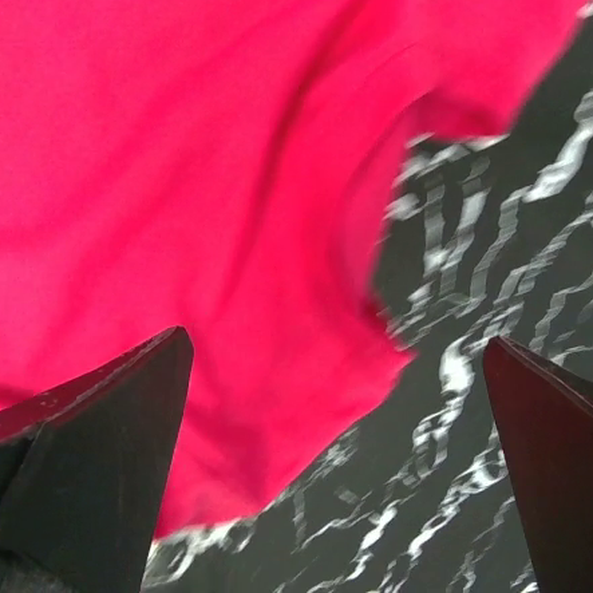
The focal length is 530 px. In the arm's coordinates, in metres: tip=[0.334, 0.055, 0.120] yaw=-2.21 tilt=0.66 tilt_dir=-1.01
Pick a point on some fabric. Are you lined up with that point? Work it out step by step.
Fabric: pixel (155, 138)
Where the gripper would land if it went straight down: (274, 265)
Gap right in the picture ≈ -0.047 m
Gap up in the picture ≈ 0.057 m
Picture right, in the arm's axes = (cos(yaw), sin(yaw)) = (cos(-2.21), sin(-2.21)) = (-0.597, -0.803)
Picture up, in the arm's axes = (-sin(yaw), cos(yaw)) = (0.803, -0.597)
Move = gap right × picture right + gap up × picture up = -0.047 × (-0.597, -0.803) + 0.057 × (0.803, -0.597) = (0.074, 0.004) m
New position = tip + move = (0.334, 0.055) + (0.074, 0.004) = (0.408, 0.059) m
Length of the move = √(0.074² + 0.004²) = 0.074 m
Lined up (within 0.02 m)? 0.074 ≥ 0.02, so no
